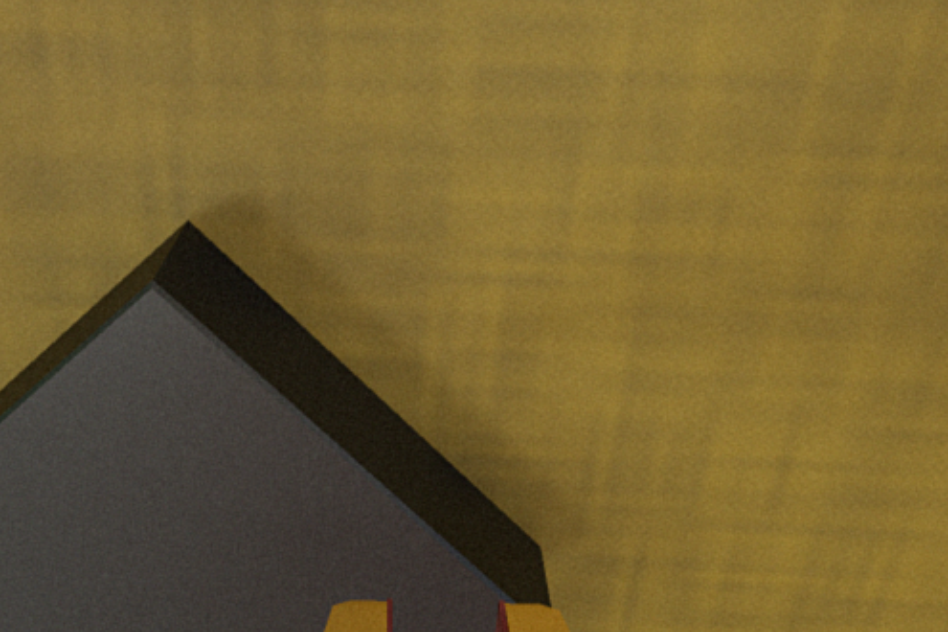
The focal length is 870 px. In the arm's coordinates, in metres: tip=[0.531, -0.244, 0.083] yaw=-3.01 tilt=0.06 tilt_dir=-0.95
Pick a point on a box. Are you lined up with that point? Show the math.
Box: pixel (165, 510)
Going straight down, the gripper lands at: (435, 384)
Error right in the picture ≈ -0.048 m
Error up in the picture ≈ -0.012 m
Picture right, in the arm's axes = (cos(yaw), sin(yaw)) = (cos(-3.01), sin(-3.01)) = (-0.991, -0.131)
Picture up, in the arm's axes = (-sin(yaw), cos(yaw)) = (0.131, -0.991)
Move = error right · picture right + error up · picture up = -0.048 · (-0.991, -0.131) + (-0.012) · (0.131, -0.991) = (0.046, 0.018) m
Goal = tip + move = (0.531, -0.244) + (0.046, 0.018) = (0.577, -0.226) m
Length of the move = √(0.046² + 0.018²) = 0.049 m
Lined up (within 0.02 m)? 0.049 ≥ 0.02, so no
